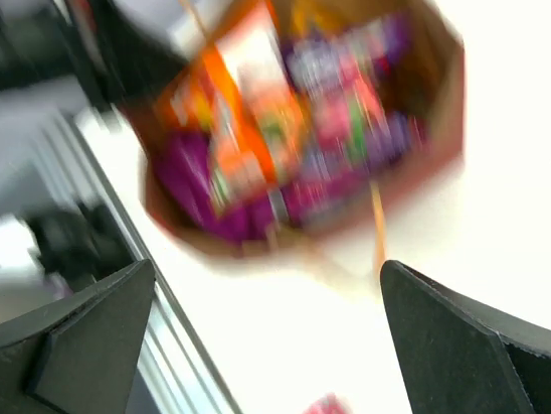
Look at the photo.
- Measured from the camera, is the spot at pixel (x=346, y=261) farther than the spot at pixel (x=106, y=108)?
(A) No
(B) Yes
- (B) Yes
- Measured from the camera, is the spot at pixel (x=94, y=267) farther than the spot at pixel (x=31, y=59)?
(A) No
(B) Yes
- (B) Yes
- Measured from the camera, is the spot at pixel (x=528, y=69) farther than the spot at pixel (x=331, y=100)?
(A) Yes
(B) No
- (A) Yes
